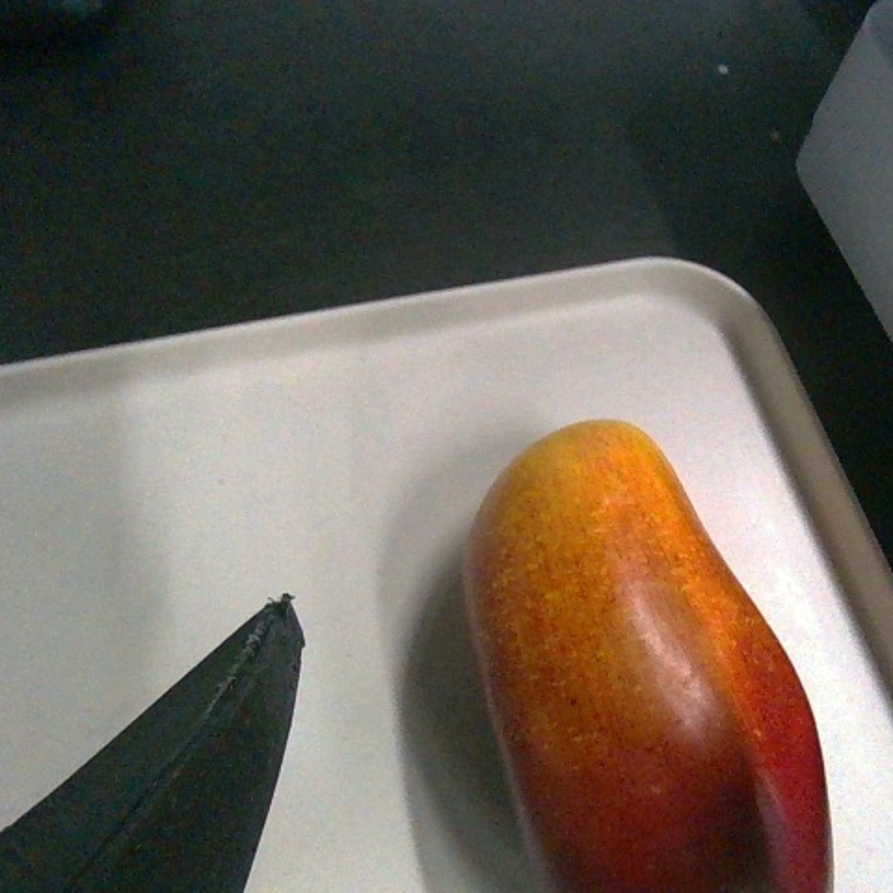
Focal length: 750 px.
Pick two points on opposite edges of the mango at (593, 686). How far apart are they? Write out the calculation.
True size ≈ 5.8 cm
Endpoints: (491, 715), (775, 637)
Size in pixels = √((775 − 491)² + (715 − 637)²) = 295 px
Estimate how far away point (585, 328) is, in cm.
23.0
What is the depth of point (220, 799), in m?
0.079
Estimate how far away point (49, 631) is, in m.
0.180
